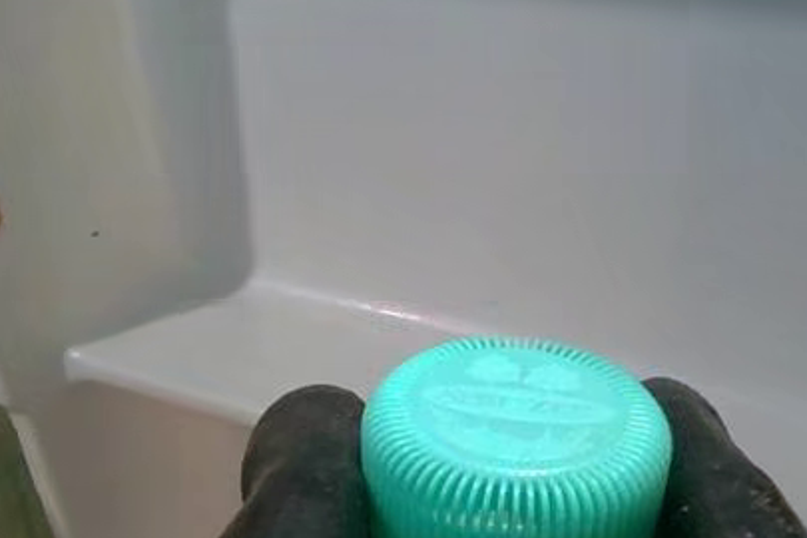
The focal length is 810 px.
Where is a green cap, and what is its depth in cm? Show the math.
Position in the image: (517, 455)
Endpoints: (369, 490), (662, 490)
Size in the image = 662 - 369 = 293 px
Physical size ≈ 2.7 cm
Depth = focal length · physical size / size in the image = 810 · 2.7 / 293 = 7.5 cm
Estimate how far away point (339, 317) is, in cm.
27.1
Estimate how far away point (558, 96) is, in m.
0.211
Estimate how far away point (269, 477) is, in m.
0.074
